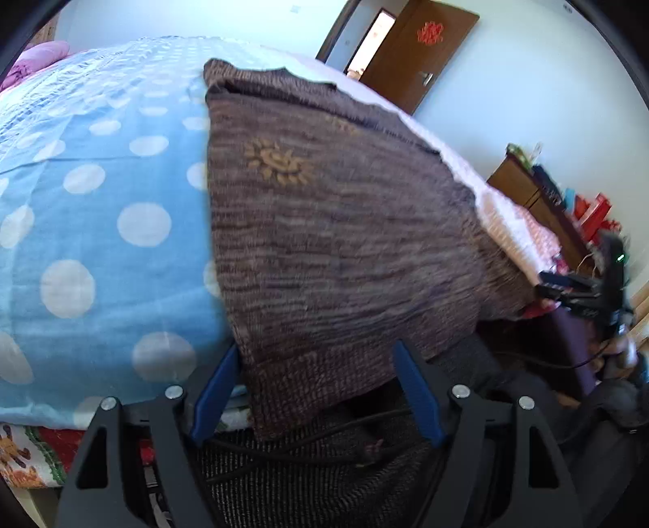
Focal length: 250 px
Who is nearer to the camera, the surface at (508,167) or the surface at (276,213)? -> the surface at (276,213)
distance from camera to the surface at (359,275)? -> 0.161 metres
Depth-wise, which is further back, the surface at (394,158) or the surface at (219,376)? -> the surface at (394,158)
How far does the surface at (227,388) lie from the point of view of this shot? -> 0.090 metres
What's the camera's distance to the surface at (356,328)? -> 0.149 metres
